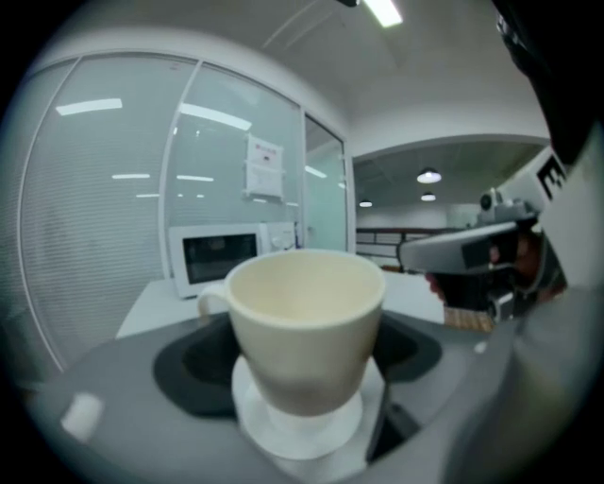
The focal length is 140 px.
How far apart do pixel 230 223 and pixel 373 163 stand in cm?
485.5

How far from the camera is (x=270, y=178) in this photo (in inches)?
40.51

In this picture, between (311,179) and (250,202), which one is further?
(311,179)

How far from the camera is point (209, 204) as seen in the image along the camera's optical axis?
750 mm

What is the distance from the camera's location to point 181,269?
38.5 centimetres

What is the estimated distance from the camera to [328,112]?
1527 millimetres

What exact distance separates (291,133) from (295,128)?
0.380ft

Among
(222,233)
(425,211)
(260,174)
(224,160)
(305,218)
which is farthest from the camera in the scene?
(425,211)

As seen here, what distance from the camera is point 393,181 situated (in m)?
5.235

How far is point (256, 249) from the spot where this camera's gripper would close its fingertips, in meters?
0.473

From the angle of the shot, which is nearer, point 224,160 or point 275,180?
point 224,160

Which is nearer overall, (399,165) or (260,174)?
(260,174)

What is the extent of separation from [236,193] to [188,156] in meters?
0.378

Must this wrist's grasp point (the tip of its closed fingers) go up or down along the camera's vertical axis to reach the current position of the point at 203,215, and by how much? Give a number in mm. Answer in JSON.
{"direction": "up", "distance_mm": 218}

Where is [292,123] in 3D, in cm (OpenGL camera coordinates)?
(-10.6, 114.8, -113.0)

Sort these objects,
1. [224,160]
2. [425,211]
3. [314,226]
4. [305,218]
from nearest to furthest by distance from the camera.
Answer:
[224,160] → [305,218] → [314,226] → [425,211]

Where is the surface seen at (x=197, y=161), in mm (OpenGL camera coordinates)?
(-629, 488, -667)

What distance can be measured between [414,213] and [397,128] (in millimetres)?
4771

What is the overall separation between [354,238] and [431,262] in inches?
79.74

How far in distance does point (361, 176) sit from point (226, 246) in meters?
5.894

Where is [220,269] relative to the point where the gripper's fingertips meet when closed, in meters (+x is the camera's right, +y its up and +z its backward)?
(-0.306, -0.044, -0.358)

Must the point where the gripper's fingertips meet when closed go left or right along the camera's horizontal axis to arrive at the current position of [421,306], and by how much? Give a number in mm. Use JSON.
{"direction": "right", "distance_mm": 327}

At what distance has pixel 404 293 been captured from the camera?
1.340 feet

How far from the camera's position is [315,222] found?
76.23 inches

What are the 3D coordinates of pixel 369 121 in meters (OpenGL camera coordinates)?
(1.005, 1.844, -1.657)

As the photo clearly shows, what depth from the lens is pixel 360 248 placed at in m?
4.900

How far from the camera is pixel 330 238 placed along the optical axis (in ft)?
6.709
